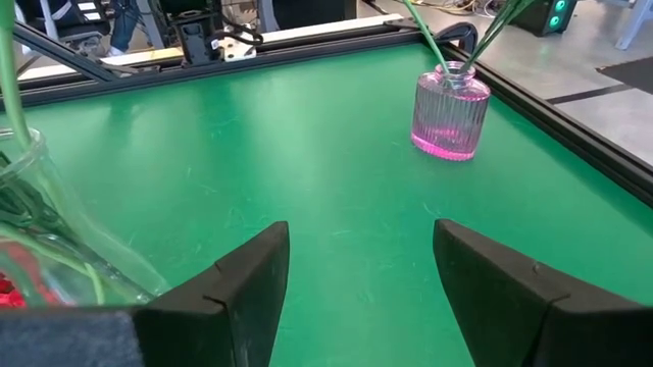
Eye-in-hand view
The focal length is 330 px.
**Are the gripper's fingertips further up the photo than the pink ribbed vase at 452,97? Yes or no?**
No.

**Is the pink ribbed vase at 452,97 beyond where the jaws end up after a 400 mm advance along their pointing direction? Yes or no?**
No

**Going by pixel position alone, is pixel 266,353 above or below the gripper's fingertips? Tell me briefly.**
In the image, pixel 266,353 is below the gripper's fingertips.

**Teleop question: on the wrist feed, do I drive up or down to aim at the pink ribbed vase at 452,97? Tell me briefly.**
Up, in its own frame.

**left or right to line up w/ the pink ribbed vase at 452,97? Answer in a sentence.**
That's right.

